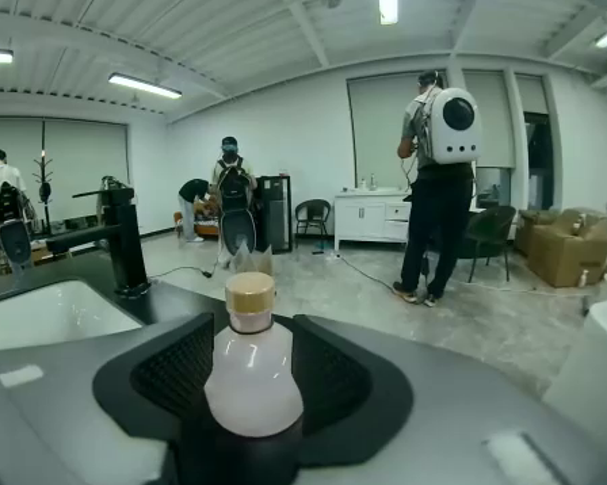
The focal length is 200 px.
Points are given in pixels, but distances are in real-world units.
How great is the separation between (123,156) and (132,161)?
0.738 ft

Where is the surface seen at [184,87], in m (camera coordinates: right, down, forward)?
(-1.986, -2.748, 2.601)

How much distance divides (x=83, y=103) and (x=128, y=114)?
0.959 meters

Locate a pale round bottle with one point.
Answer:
(252, 381)

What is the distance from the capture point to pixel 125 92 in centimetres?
211.5

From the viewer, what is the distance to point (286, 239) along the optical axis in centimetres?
270.7

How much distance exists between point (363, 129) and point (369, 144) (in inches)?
9.47

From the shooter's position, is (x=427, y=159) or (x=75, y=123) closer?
(x=427, y=159)

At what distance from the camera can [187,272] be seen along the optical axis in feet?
6.820

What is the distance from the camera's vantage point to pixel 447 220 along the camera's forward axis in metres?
1.326

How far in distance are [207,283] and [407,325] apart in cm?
171.9

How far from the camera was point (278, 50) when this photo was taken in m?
2.123

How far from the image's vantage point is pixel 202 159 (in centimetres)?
357.9

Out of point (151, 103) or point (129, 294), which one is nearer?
point (129, 294)

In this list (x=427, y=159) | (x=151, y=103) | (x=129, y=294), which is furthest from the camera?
(x=151, y=103)

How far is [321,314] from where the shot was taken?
4.774 ft

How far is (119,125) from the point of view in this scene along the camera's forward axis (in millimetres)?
2640

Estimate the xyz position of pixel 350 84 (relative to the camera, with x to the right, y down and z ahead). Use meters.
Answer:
(0.832, -2.385, 2.677)
